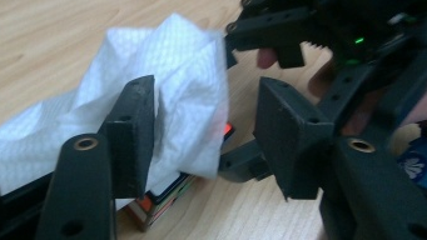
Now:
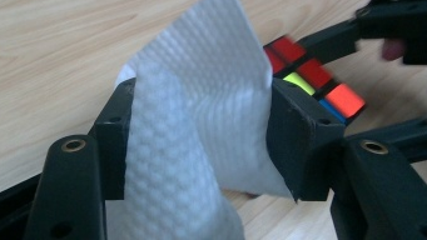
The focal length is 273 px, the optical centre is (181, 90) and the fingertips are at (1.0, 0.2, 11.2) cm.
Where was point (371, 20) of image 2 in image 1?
[238, 34]
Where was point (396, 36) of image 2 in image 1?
[264, 46]
